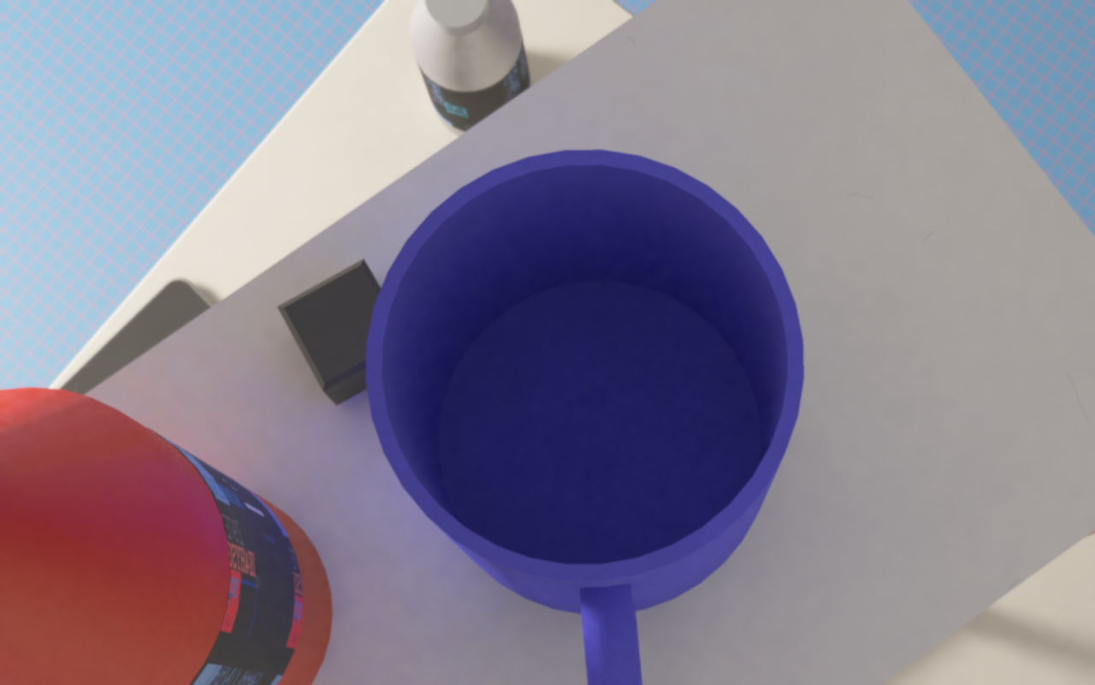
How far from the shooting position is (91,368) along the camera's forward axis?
3.583 feet

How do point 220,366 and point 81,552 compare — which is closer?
point 81,552

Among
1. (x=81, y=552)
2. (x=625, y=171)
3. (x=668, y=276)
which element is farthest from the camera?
(x=668, y=276)

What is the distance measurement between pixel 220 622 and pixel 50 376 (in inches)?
58.47

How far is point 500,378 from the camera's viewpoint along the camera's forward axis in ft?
1.557

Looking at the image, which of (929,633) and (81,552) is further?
(929,633)

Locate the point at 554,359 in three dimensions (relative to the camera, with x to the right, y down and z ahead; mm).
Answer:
(2, 4, 475)

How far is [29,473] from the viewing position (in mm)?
300

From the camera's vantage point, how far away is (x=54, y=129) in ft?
6.015

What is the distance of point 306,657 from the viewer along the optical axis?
1.463 feet

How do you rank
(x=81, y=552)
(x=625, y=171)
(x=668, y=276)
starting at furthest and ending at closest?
(x=668, y=276), (x=625, y=171), (x=81, y=552)

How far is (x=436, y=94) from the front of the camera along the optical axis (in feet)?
3.453

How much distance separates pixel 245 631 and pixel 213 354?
12.1 cm

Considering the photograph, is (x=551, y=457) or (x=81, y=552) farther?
(x=551, y=457)

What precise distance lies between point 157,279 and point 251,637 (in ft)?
2.450

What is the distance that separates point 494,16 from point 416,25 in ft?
0.138

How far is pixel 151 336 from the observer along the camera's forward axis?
109.4cm

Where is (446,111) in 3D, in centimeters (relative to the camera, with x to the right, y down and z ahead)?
(-5.4, -12.2, 107.5)

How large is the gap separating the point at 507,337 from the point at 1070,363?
13.1 centimetres

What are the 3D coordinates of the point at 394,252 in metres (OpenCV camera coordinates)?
(-0.036, -0.022, 0.486)

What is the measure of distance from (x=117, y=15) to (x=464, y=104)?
893 mm

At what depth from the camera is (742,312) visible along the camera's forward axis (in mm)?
428

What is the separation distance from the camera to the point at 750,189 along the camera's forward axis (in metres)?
0.484
